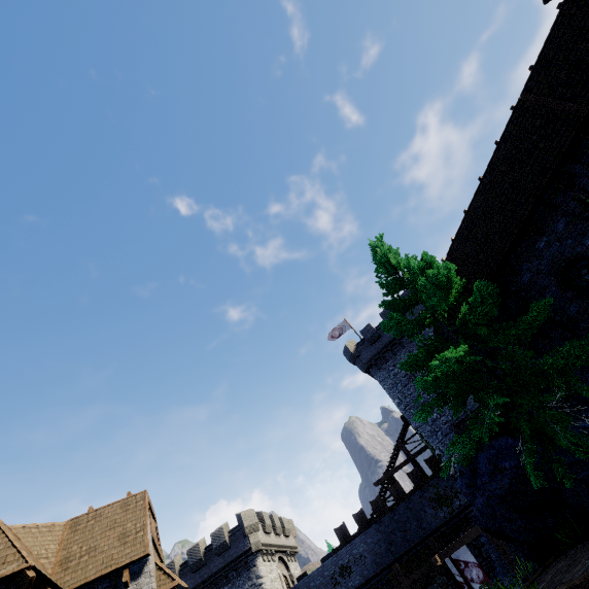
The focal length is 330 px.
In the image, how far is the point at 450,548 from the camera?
19426 millimetres

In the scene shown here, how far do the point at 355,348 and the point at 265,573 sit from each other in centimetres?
2065

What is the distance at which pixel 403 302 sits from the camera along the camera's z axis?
10.6 m

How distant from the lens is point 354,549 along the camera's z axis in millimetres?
25922

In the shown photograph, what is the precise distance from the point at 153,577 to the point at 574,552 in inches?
496

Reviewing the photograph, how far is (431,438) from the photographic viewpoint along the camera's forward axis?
25.3 metres

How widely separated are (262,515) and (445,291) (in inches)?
1243

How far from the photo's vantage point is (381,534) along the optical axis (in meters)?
25.5

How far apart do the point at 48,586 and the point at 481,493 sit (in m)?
12.8

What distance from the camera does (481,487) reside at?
7.93 metres

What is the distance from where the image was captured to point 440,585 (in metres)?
22.7

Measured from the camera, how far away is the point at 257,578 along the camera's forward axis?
26877 mm

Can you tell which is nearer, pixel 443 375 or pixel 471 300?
pixel 443 375

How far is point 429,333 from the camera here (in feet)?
95.8

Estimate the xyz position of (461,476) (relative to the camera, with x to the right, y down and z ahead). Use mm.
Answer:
(4934, 5381, 9387)

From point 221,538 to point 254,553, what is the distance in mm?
3199

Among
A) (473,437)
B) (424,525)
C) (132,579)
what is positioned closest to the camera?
(473,437)

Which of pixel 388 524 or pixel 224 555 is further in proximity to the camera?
pixel 224 555

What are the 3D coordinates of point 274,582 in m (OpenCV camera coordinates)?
(-1.69, 24.84, 27.69)

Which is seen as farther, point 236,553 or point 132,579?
point 236,553

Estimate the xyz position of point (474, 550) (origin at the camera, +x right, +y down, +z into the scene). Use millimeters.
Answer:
(12939, 18473, 22751)

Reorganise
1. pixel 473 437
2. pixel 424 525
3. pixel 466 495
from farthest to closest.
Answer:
1. pixel 424 525
2. pixel 466 495
3. pixel 473 437

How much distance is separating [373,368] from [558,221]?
23577mm
